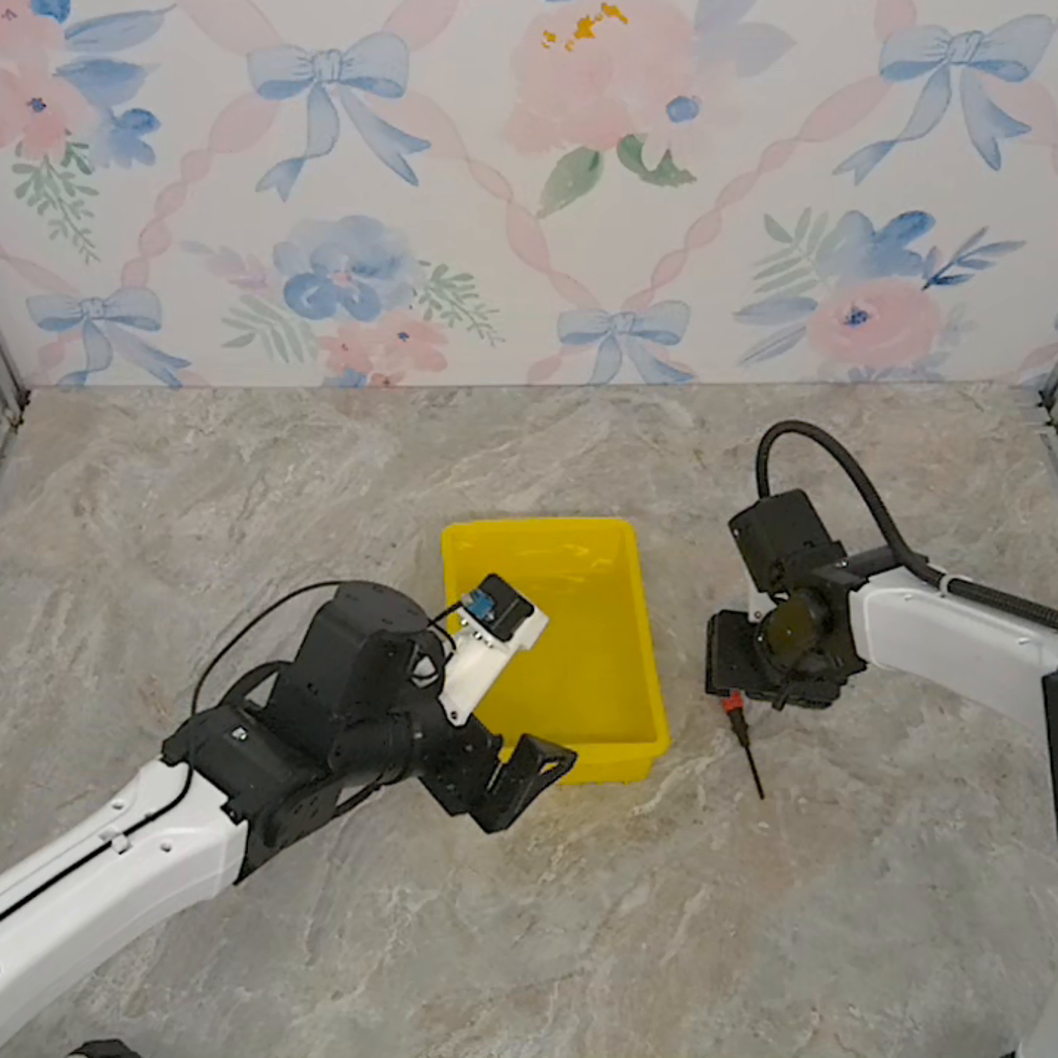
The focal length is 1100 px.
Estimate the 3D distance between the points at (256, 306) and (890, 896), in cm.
82.5
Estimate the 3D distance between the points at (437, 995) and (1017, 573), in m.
0.681
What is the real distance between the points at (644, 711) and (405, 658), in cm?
34.7
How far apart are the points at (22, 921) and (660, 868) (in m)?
0.556
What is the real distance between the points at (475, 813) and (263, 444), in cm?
58.4
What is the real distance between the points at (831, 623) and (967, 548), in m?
0.451
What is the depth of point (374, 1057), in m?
0.810
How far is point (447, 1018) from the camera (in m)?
0.824
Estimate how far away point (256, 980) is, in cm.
84.4
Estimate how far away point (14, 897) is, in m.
0.481
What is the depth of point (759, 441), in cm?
86.9
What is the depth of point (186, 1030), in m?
0.820
